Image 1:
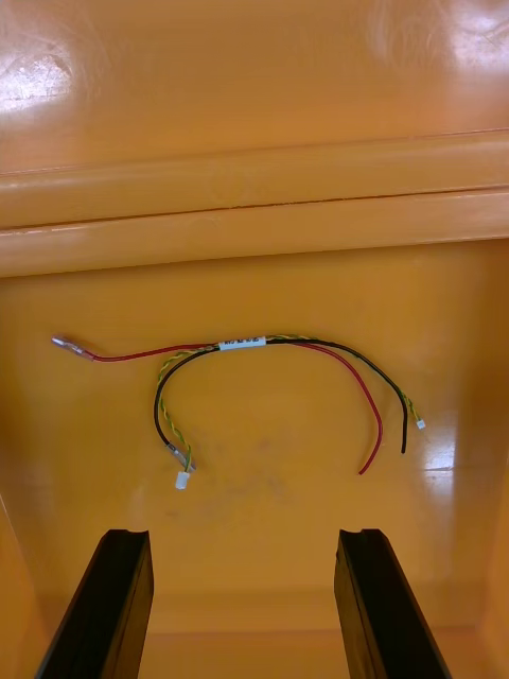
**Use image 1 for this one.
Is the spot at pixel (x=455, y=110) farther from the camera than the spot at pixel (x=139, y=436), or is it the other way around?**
The spot at pixel (x=139, y=436) is further.

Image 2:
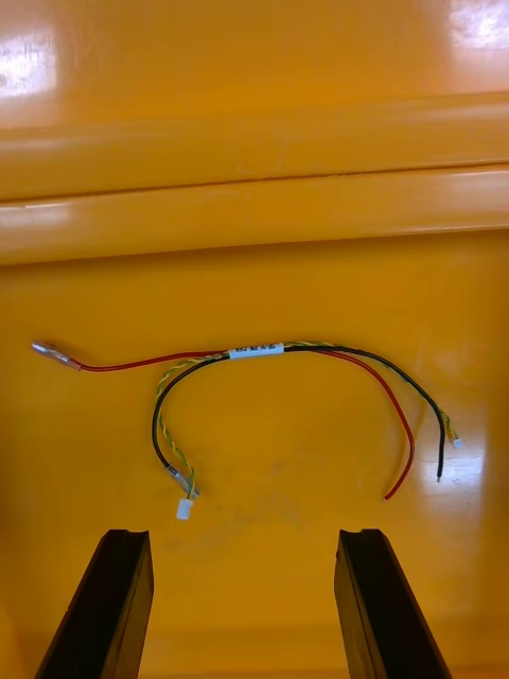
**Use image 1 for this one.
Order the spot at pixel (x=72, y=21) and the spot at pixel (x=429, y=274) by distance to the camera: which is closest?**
The spot at pixel (x=72, y=21).

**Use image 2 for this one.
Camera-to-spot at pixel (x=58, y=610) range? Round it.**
Its depth is about 10in.

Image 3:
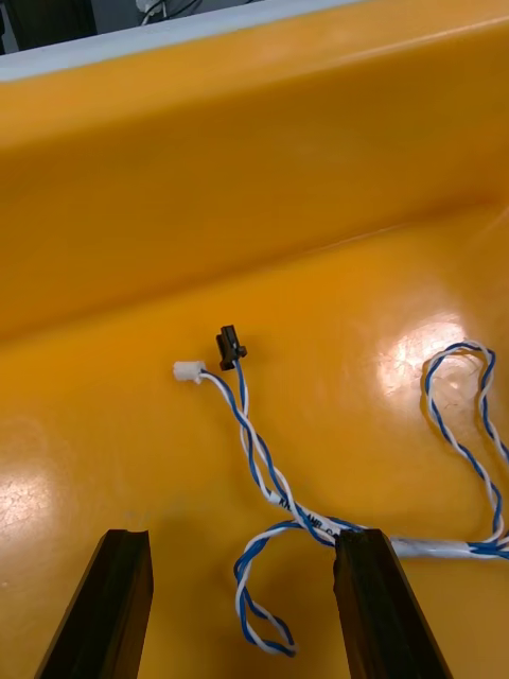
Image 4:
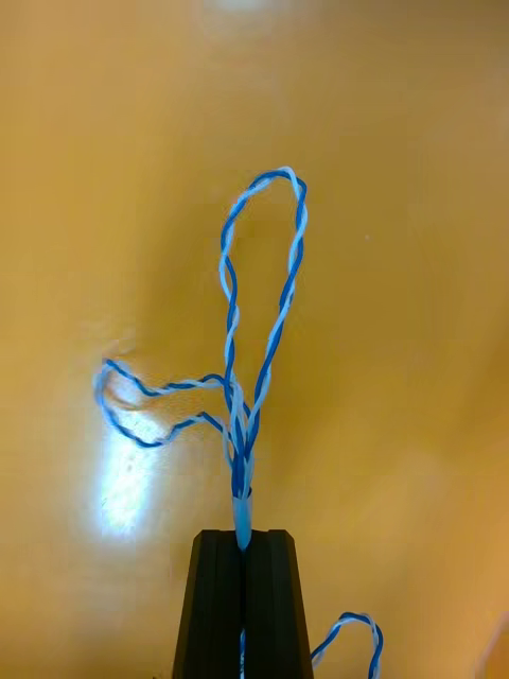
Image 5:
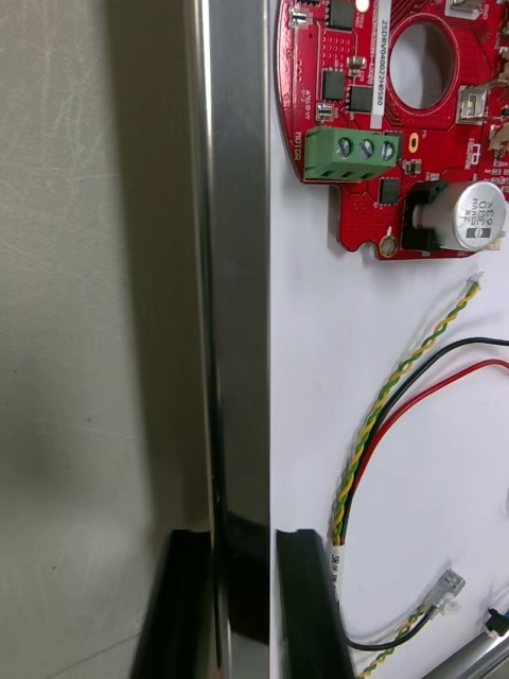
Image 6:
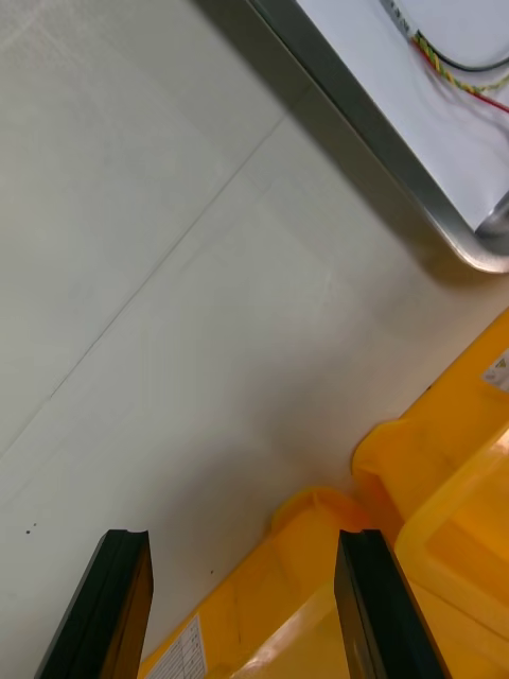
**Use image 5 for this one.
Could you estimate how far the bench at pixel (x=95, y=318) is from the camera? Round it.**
Around 3in.

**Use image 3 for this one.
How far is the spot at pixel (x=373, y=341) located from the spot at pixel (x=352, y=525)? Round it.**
Approximately 2in.

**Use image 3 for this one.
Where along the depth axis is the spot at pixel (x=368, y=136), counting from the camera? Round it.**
I'd say 4in.

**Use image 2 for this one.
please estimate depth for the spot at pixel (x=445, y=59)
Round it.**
Maybe 6in.

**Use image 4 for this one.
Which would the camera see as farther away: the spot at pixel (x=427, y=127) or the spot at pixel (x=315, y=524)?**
That would be the spot at pixel (x=315, y=524).

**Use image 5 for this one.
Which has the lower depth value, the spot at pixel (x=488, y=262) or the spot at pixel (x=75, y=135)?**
Closer: the spot at pixel (x=75, y=135)

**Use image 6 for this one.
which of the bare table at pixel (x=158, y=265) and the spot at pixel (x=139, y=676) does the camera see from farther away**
It would be the spot at pixel (x=139, y=676).

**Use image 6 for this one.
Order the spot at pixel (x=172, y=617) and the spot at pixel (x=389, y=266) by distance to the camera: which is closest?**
The spot at pixel (x=389, y=266) is nearer.

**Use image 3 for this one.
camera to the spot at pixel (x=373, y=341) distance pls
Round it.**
Estimated at 5in.

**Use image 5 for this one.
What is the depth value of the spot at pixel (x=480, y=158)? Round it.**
About 4in from the camera.

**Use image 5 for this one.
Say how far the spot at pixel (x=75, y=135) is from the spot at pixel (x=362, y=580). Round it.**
7in or so.

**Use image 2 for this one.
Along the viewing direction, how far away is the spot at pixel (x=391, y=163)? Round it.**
I'd say 4in.

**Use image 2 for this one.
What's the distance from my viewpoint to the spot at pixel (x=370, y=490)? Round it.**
8in from the camera.

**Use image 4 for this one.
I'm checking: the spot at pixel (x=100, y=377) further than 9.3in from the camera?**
Nope

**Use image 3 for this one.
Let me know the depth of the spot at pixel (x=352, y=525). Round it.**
The camera is 4in from the spot at pixel (x=352, y=525).

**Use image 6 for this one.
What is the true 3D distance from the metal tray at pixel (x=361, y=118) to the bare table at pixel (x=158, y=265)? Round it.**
Approximately 4in.

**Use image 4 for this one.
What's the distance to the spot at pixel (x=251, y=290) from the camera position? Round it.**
Depth: 5in.

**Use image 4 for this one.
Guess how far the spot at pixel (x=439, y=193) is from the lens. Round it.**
About 5in from the camera.

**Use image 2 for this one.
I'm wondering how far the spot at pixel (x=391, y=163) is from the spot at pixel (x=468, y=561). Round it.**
Close to 9in.

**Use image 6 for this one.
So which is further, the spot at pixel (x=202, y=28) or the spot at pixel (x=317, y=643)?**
The spot at pixel (x=317, y=643) is farther.

